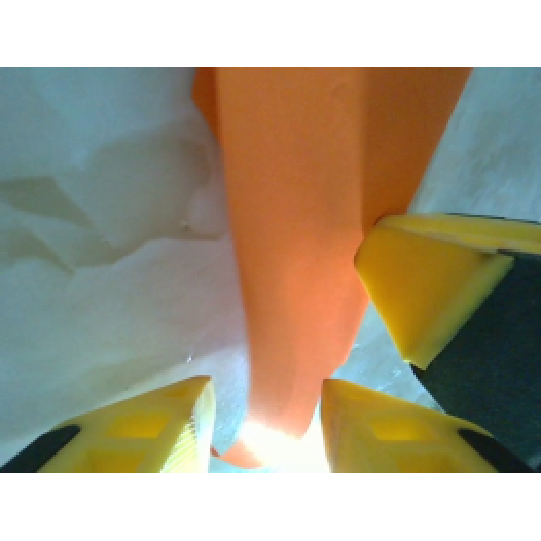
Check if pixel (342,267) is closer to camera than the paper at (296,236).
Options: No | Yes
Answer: No
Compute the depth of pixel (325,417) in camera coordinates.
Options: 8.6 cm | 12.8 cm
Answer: 8.6 cm
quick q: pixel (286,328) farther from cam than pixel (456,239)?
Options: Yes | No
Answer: Yes
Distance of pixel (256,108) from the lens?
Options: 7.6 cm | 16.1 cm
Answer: 7.6 cm
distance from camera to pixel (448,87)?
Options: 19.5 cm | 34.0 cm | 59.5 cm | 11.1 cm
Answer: 11.1 cm
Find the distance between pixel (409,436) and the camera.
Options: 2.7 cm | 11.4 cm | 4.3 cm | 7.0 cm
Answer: 7.0 cm
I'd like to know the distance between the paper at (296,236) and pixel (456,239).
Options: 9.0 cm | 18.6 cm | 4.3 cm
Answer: 4.3 cm
